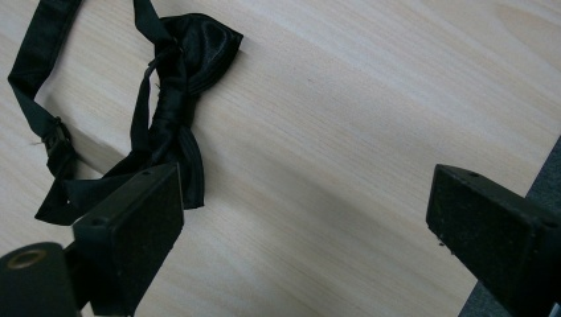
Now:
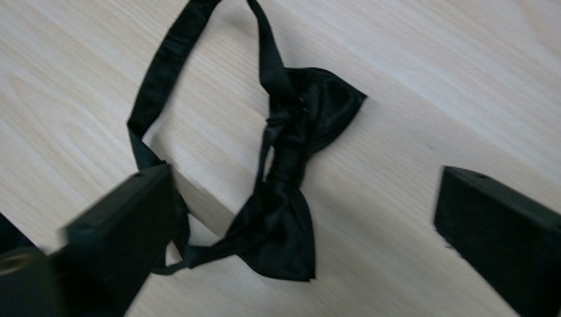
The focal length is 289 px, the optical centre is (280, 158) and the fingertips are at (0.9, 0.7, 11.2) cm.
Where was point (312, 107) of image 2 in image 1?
[192, 50]
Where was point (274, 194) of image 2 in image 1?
[159, 132]
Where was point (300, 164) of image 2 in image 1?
[186, 103]
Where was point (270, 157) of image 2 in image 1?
[155, 98]
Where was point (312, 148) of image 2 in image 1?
[195, 87]
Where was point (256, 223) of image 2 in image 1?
[144, 162]
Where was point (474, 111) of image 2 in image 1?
[344, 44]
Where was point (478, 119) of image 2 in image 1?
[348, 51]
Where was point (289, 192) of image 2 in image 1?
[174, 129]
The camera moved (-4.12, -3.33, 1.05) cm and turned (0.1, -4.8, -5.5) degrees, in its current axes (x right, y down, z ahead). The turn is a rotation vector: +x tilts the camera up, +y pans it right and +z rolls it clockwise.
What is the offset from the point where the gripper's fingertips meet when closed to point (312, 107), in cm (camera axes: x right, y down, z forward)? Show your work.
Same point in image 1: (192, 50)
Lens distortion: small
Without the rotation = (192, 50) rotated by (-0.1, 4.8, 5.5) degrees = (228, 46)
Shift in x = 228 - 312 = -84 px
Pixels from centre = 228 - 280 = -52 px
Depth = (focal length · move right - pixels from centre · move ahead) / shift = (289 · (-4.12) - (-52) · 1.05) / (-84) = (-1190.68 - (-54.6)) / (-84) = -1136.08 / (-84) = 13.5 cm
Right of the camera = (x - centre x) · depth / focal length = (312 - 280) · 13.5 / 289 = 1.5 cm
Down from the camera = (y - centre y) · depth / focal length = (107 - 158) · 13.5 / 289 = -2.4 cm
From the fingertips = (right, down, depth) - fingertips = (1.5, -2.4, 13.5) - (0.9, 0.7, 11.2) = (0.6, -3.1, 2.3) cm
Between the fingers? no
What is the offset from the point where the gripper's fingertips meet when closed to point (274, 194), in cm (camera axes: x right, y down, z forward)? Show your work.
Same point in image 1: (159, 132)
Lens distortion: small
Without the rotation = (159, 132) rotated by (-0.1, 4.8, 5.5) degrees = (189, 123)
Shift in x = 189 - 274 = -85 px
Pixels from centre = 189 - 280 = -91 px
Depth = (focal length · move right - pixels from centre · move ahead) / shift = (289 · (-4.12) - (-91) · 1.05) / (-85) = (-1190.68 - (-95.55)) / (-85) = -1095.13 / (-85) = 12.9 cm
Right of the camera = (x - centre x) · depth / focal length = (274 - 280) · 12.9 / 289 = -0.3 cm
Down from the camera = (y - centre y) · depth / focal length = (194 - 158) · 12.9 / 289 = 1.6 cm
From the fingertips = (right, down, depth) - fingertips = (-0.3, 1.6, 12.9) - (0.9, 0.7, 11.2) = (-1.2, 0.9, 1.7) cm
Between the fingers? maybe
